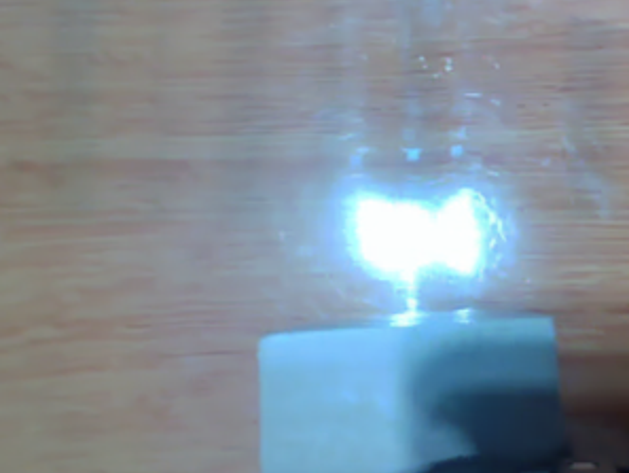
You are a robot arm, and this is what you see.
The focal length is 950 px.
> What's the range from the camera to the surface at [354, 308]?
about 252 mm
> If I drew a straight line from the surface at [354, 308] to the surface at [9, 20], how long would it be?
about 121 mm
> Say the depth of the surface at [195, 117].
about 261 mm
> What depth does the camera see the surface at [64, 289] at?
about 263 mm
